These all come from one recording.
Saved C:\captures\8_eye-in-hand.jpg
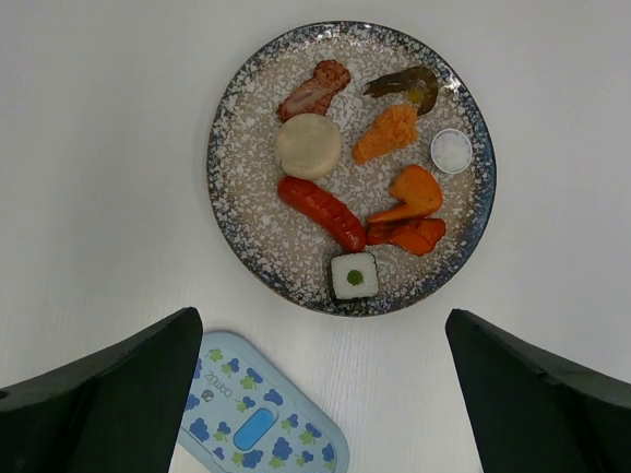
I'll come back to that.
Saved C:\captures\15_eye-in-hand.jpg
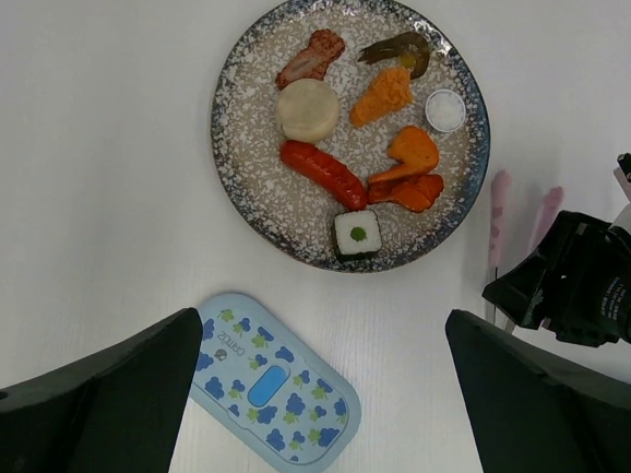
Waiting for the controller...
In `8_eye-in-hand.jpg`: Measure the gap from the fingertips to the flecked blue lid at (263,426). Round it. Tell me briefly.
Approximately 27 centimeters.
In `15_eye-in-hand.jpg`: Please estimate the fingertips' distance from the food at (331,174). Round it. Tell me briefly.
About 26 centimeters from the food at (331,174).
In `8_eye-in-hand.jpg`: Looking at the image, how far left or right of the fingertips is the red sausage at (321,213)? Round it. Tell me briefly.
Maybe 1 centimeter left.
